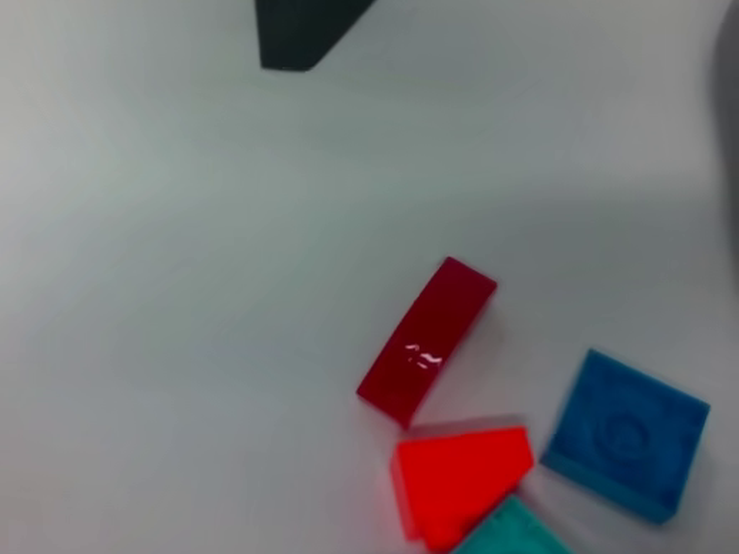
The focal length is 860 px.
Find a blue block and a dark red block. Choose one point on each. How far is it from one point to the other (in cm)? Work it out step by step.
Blue block: at (627, 439), depth ≈ 21.1 cm
Dark red block: at (398, 381), depth ≈ 21.9 cm
Gap across the image ≈ 5.6 cm
Depth gap = 21.9 - 21.1 = 0.8 cm
Distance = sqrt(gap across the image^2 + depth gap^2) = sqrt(5.6^2 + 0.8^2) = 5.7 cm
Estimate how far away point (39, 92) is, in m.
0.284
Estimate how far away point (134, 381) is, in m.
0.228
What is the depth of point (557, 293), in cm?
24.4
